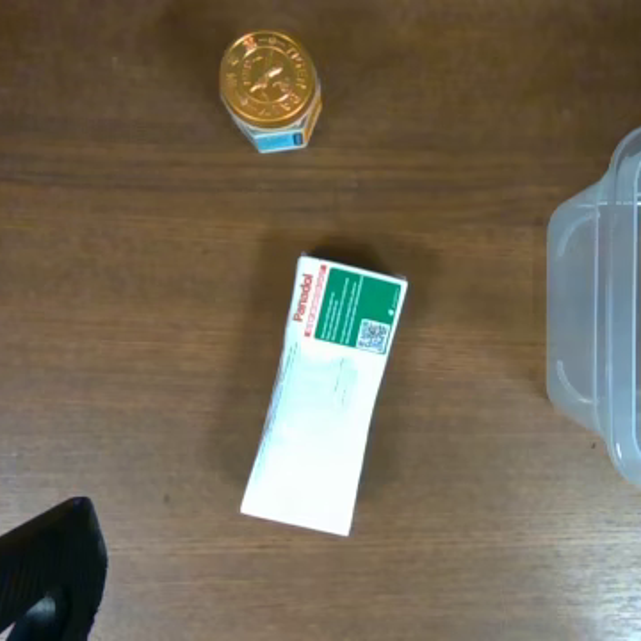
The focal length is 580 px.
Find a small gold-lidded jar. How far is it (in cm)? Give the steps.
Pixel: (267, 89)
Endpoints: (219, 91), (319, 91)
Size in pixels = 319 - 219 = 100 px
Actual size ≈ 4.1 cm
Distance from the camera = focal length · actual size / size in pixels = 580 · 4.1 / 100 = 23.8 cm
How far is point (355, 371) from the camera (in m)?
0.265
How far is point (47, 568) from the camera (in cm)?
8.0
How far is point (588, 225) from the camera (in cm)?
28.1
